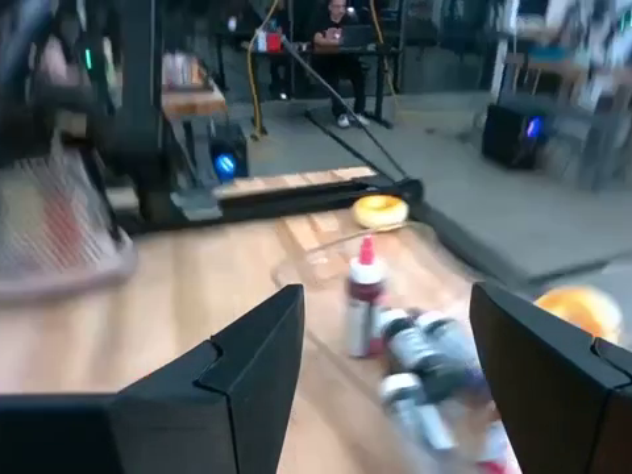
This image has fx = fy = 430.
**What is the depth gap between the gripper fingertips and the small bottle near x=366, y=275, along the approach direction only (millimetres)?**
243

